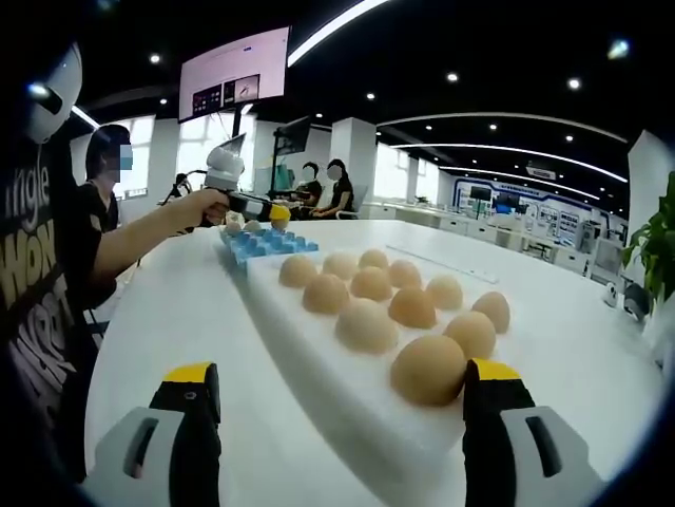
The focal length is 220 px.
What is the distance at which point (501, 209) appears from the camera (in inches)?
107.07

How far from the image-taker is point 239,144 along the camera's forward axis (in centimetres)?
70.6

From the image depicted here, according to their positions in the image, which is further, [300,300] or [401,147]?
[401,147]

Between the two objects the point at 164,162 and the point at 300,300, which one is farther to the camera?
the point at 164,162

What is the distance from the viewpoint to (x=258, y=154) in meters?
4.076

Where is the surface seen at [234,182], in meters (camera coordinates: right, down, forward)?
(-0.191, -0.145, 0.350)

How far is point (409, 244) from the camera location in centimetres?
63.3

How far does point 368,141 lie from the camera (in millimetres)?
4206

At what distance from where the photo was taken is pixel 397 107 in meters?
3.352

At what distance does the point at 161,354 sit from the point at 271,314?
109 millimetres

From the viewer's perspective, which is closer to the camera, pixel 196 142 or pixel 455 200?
pixel 196 142

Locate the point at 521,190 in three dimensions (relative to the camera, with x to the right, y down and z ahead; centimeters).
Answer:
(534.4, -213.8, 472.4)

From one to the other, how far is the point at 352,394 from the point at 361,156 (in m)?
4.725

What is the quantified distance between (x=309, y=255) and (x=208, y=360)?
0.207 metres

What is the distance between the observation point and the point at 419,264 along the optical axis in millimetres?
440

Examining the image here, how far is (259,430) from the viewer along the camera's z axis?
0.094 meters

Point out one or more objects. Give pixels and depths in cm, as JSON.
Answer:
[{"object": "blue egg tray", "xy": [263, 245], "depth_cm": 32.9}, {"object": "white tray", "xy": [348, 391], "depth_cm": 10.0}]

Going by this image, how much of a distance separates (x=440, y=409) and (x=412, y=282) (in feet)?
0.512
